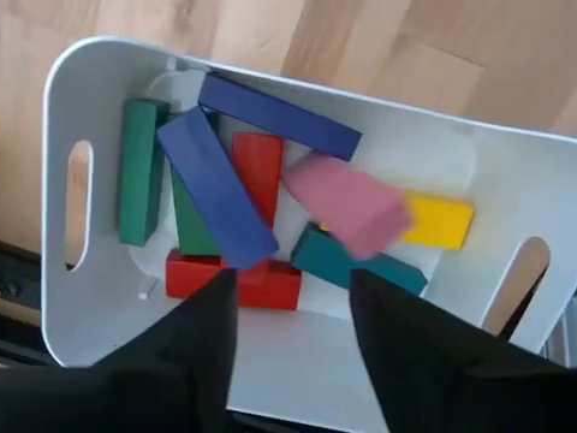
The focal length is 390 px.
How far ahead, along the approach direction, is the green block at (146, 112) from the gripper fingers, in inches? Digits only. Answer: 3.5
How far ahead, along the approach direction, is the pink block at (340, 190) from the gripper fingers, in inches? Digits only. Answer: 2.7
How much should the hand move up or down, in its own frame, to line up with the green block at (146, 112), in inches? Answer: 1.6 up
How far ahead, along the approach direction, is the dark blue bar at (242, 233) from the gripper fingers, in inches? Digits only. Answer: 3.0
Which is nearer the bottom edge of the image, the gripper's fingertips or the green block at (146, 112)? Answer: the gripper's fingertips
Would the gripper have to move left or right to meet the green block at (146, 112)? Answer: left
